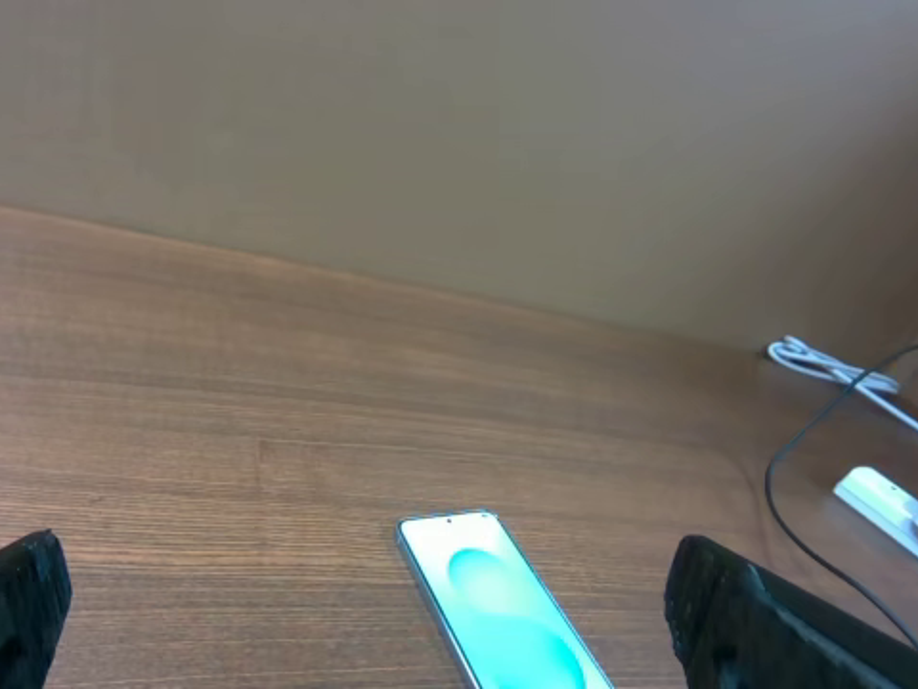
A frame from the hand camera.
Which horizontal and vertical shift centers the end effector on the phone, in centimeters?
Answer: right by 6.8 cm; down by 19.1 cm
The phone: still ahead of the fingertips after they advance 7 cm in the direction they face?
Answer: yep
